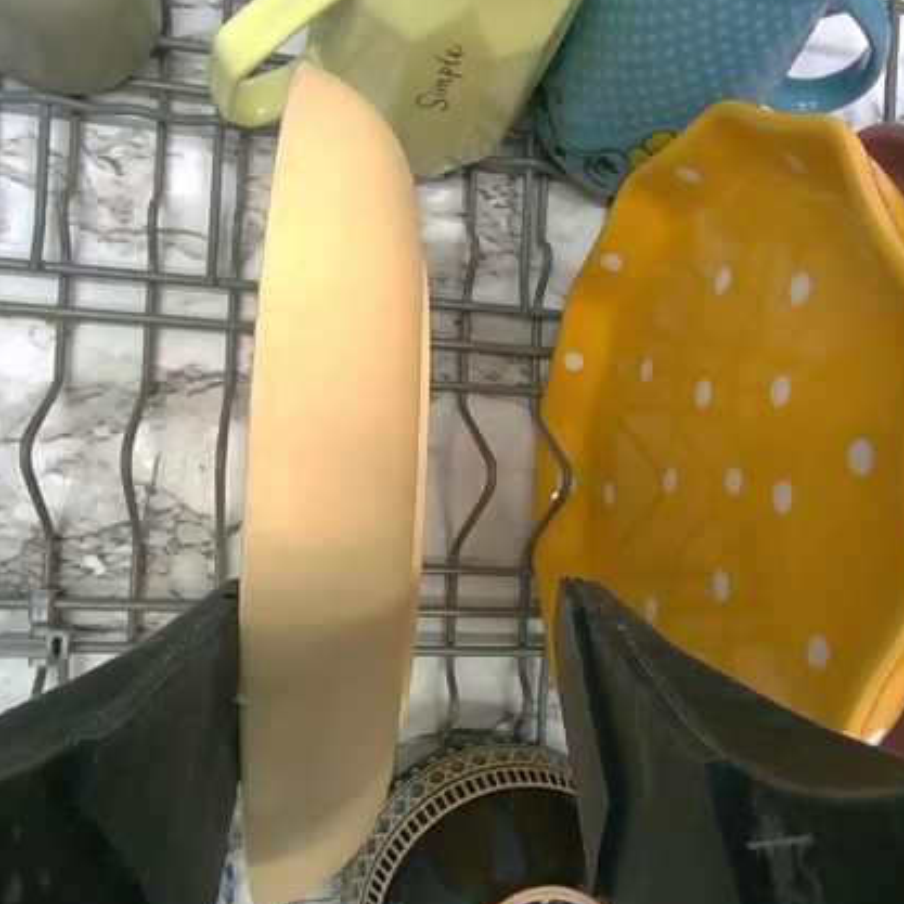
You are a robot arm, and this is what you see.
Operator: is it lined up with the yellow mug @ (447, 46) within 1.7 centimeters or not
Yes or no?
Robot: no
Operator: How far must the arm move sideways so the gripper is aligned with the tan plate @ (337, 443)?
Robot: 1.0 centimeters left
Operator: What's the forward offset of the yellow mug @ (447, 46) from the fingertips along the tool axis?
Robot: about 16.5 centimeters
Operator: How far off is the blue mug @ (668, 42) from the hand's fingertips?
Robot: about 19.6 centimeters
